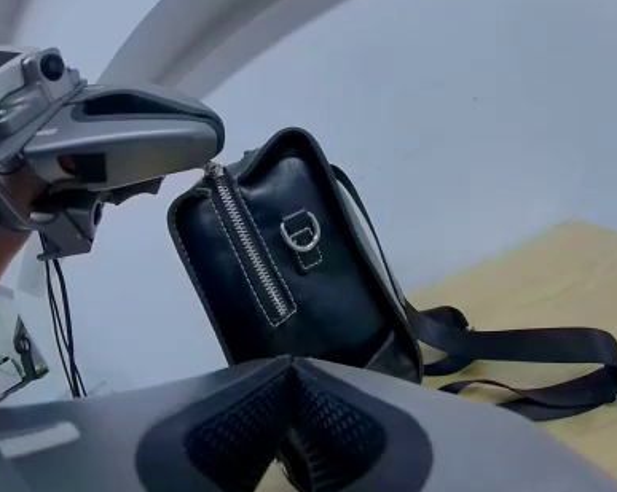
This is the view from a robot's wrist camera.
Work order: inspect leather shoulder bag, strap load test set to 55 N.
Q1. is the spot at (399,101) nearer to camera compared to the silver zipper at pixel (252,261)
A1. no

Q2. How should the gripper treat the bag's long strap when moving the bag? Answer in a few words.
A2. Keep it from snagging.

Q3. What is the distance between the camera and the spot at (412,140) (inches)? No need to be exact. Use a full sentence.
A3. The camera is separated from the spot at (412,140) by 16 inches.

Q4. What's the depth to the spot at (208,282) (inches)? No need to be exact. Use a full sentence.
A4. The depth at the spot at (208,282) is 5 inches.

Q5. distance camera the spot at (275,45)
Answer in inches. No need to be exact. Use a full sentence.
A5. The z-distance from the camera to the spot at (275,45) is 16 inches.

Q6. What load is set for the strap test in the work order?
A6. The strap test load is set to 55 N.

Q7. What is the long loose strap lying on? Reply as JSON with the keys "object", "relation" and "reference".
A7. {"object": "strap", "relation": "on", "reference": "tan surface"}

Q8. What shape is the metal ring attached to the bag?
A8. The metal ring is shaped like the letter D.

